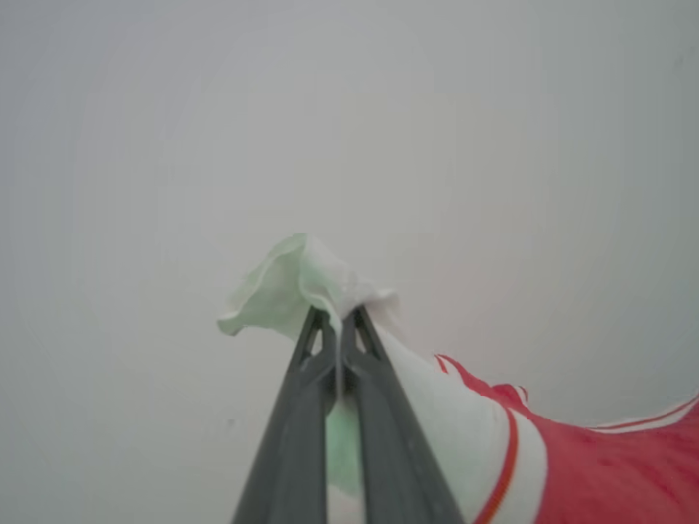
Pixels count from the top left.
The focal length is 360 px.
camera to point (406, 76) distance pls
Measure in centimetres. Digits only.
41.2
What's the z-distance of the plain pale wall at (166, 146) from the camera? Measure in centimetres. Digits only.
38.2
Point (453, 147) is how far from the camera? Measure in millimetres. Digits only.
412
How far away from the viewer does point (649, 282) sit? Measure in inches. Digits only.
15.5
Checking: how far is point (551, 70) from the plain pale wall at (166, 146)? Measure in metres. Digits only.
0.469
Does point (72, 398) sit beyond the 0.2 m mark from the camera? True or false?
True
